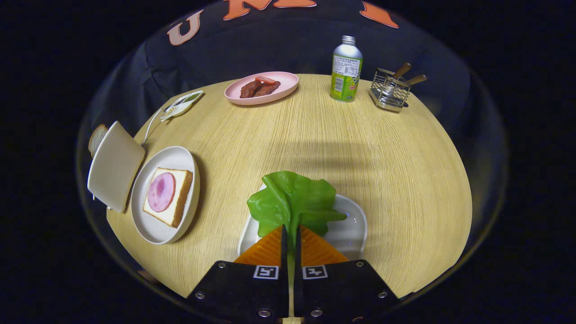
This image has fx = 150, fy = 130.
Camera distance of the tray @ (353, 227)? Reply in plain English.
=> The tray @ (353, 227) sits about 155mm away.
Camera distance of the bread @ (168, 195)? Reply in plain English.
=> The bread @ (168, 195) sits about 170mm away.
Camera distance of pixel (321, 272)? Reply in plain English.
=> Pixel (321, 272) sits about 62mm away.
